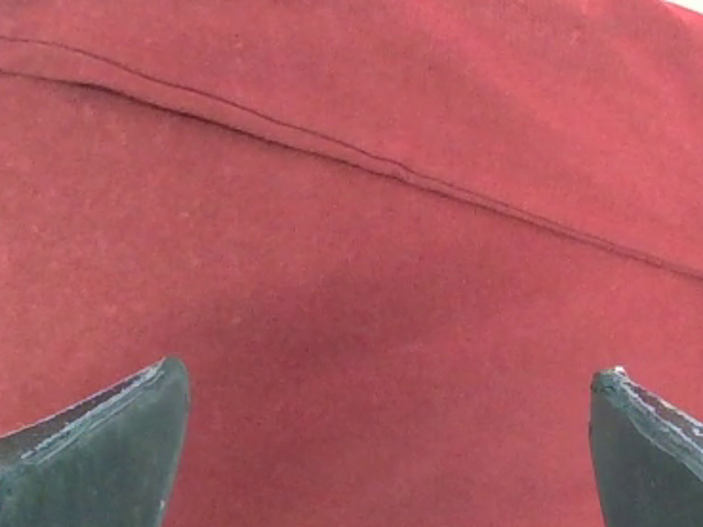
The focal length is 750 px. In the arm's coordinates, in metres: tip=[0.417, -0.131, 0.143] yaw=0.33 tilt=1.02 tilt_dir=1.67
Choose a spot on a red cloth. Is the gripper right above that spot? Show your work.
Red cloth: at (223, 103)
Where the gripper would land: (277, 377)
Offset right in the picture ≈ -0.022 m
Offset up in the picture ≈ 0.095 m
Picture right, in the arm's axes = (cos(yaw), sin(yaw)) = (cos(0.33), sin(0.33)) = (0.946, 0.324)
Picture up, in the arm's axes = (-sin(yaw), cos(yaw)) = (-0.324, 0.946)
Move = offset right * picture right + offset up * picture up = -0.022 * (0.946, 0.324) + 0.095 * (-0.324, 0.946) = (-0.052, 0.083) m
Goal = tip + move = (0.417, -0.131) + (-0.052, 0.083) = (0.365, -0.048) m
Distance to move = sqrt((-0.052)^2 + 0.083^2) = 0.098 m
Lined up (within 0.02 m)? 0.098 >= 0.02, so no
